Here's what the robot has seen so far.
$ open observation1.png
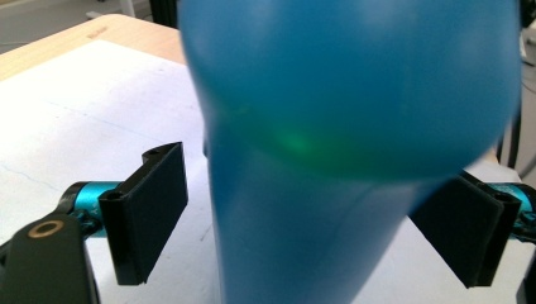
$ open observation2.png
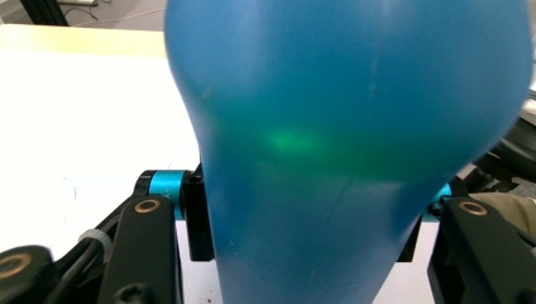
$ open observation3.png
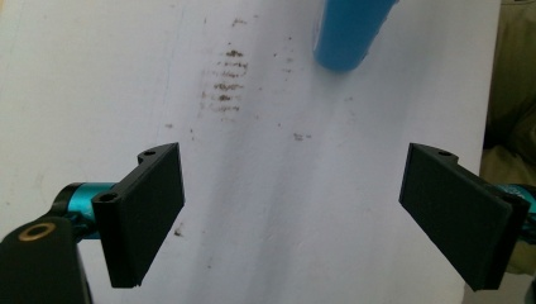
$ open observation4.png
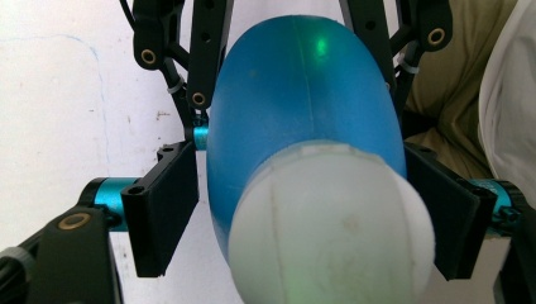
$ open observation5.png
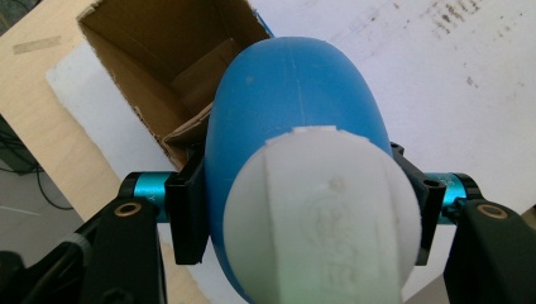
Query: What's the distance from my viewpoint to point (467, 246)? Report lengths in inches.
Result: 2.7 inches
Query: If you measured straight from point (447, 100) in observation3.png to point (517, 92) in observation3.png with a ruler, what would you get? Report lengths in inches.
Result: 8.8 inches
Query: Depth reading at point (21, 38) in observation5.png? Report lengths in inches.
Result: 14.0 inches
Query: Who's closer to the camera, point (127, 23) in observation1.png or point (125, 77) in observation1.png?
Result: point (125, 77) in observation1.png
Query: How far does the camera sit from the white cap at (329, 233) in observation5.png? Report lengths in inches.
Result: 2.1 inches
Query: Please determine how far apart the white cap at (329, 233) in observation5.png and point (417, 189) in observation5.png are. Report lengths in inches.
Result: 1.8 inches
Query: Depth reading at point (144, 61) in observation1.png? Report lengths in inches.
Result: 13.1 inches
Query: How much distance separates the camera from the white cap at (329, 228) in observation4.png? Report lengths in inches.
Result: 1.7 inches
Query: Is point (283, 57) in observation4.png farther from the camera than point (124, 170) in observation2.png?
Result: no
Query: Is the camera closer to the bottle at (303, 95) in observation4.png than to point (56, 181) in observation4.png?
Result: yes
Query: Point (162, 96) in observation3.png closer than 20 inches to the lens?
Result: yes
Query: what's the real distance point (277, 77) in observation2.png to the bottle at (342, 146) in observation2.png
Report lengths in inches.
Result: 0.6 inches
